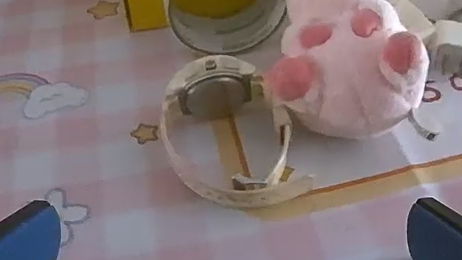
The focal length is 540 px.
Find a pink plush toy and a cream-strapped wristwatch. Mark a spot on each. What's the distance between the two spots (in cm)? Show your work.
Pink plush toy: pixel (351, 70), depth ≈ 27.1 cm
Cream-strapped wristwatch: pixel (211, 86), depth ≈ 29.8 cm
Gap across the image ≈ 7.3 cm
Depth gap = 29.8 − 27.1 = 2.7 cm
Total distance = √(gap across the image² + depth gap²) = √(7.3² + 2.7²) = 7.8 cm
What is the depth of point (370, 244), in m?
0.256
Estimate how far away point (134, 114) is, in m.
0.329
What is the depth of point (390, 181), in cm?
28.6
